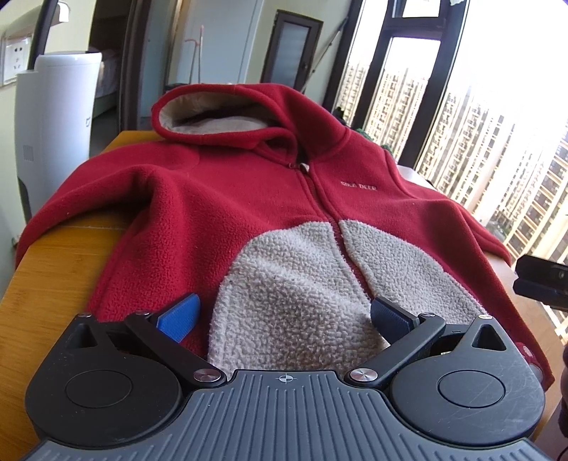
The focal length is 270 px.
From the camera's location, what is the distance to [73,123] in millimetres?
245

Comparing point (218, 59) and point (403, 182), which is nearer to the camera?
point (403, 182)

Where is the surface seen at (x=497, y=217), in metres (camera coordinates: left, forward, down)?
(-0.924, 0.857, -0.070)

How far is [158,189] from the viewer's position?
0.17 metres

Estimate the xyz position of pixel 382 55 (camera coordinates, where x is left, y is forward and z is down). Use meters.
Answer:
(-0.717, 1.483, -1.276)

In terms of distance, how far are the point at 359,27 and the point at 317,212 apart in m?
2.47

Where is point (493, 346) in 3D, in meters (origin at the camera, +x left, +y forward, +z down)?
(-0.075, 0.065, 0.040)

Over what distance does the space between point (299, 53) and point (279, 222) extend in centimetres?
243.8

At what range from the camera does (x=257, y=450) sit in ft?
0.13

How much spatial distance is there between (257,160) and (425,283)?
0.770 feet

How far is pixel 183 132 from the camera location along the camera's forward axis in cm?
28.2

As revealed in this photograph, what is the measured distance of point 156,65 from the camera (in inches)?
67.30

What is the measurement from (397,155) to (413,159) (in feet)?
0.66

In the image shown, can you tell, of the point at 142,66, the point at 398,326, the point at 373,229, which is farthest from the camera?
the point at 142,66

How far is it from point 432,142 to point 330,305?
1409mm

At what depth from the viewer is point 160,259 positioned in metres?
0.14

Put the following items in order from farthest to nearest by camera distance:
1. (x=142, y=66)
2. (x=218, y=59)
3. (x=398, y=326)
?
(x=218, y=59), (x=142, y=66), (x=398, y=326)

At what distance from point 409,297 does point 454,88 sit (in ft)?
4.53

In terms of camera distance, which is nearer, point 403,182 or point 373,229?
point 373,229

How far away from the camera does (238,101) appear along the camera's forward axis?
12.32 inches

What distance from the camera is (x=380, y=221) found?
25.4 centimetres

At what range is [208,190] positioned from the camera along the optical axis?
0.21 m

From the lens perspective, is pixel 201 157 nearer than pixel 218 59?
Yes
